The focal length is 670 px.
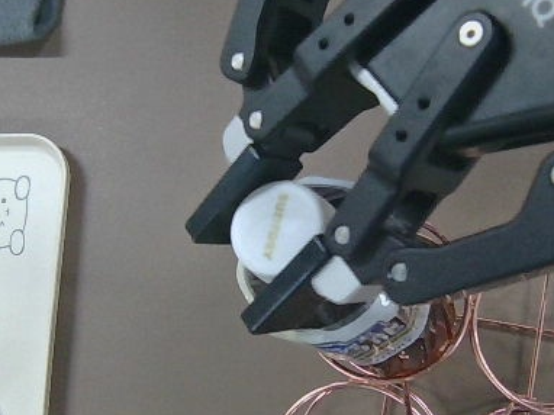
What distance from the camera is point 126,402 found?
46.7 cm

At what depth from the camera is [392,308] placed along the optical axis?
22.2 cm

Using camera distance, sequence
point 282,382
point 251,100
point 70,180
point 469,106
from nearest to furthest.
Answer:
point 469,106, point 251,100, point 282,382, point 70,180

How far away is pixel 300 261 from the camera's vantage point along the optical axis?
0.179 meters

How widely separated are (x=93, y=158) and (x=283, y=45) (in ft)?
1.127

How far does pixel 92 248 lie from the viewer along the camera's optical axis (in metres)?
0.497

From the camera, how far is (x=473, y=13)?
13.8cm

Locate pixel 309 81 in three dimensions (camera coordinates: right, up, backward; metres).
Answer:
(0.008, 0.031, -0.172)

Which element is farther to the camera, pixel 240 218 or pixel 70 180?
pixel 70 180

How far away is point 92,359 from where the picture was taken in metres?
0.479

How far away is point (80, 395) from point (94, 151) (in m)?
0.177

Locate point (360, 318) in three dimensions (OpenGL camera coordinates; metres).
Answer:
(0.028, -0.037, -0.220)

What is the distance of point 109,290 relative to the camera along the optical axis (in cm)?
48.7

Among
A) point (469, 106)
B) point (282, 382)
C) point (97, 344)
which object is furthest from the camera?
point (97, 344)

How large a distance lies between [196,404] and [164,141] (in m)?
0.189

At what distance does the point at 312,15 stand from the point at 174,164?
0.310m

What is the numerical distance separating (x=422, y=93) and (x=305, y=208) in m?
0.056

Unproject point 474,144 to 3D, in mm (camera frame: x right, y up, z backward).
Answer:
(43, 14, -146)

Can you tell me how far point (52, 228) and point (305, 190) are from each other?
0.356 meters

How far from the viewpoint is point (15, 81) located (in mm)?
540

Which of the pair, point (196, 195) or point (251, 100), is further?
point (196, 195)

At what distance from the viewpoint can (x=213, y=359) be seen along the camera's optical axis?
46.0 centimetres

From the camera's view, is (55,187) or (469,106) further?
(55,187)
